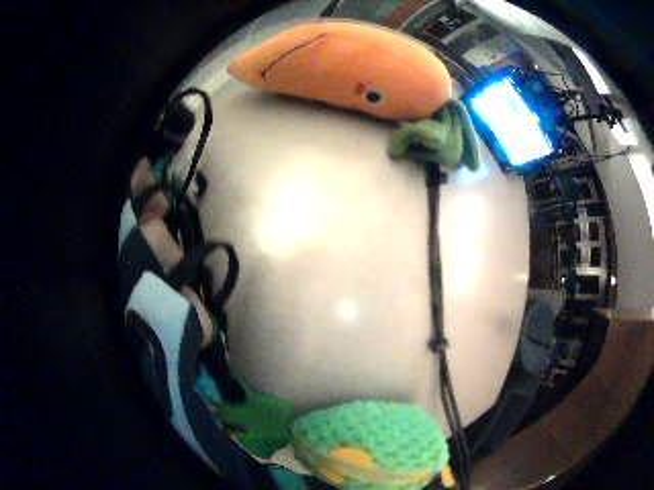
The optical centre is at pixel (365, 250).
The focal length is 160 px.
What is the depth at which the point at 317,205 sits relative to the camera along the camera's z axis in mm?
84

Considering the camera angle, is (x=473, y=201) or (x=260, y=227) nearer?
(x=260, y=227)

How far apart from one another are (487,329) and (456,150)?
0.570ft

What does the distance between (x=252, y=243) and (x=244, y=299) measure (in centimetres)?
3.0

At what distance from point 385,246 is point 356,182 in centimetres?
4.5

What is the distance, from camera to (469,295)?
11.6cm

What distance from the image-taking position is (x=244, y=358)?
2.40 inches

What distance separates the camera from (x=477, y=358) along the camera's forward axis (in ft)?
0.389

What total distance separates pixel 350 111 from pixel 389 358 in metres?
0.200

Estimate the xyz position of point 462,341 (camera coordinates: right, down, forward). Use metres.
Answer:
(0.088, 0.083, 0.111)

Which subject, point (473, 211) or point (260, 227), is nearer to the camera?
point (260, 227)

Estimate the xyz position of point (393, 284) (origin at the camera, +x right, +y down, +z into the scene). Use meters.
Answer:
(0.017, 0.021, 0.095)

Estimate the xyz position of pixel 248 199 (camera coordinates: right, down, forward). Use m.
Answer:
(-0.066, -0.029, 0.070)

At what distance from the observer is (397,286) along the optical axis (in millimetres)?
95

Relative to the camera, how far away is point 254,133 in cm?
7.4

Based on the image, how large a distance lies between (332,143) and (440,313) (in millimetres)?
143

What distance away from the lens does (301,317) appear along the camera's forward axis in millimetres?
75

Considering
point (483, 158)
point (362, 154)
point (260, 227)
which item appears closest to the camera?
point (260, 227)

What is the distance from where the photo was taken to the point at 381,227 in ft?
0.315

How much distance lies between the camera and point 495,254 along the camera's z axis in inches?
5.39

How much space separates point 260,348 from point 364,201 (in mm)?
108

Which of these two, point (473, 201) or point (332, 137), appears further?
point (473, 201)

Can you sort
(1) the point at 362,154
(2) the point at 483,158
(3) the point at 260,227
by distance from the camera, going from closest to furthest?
1. (3) the point at 260,227
2. (1) the point at 362,154
3. (2) the point at 483,158
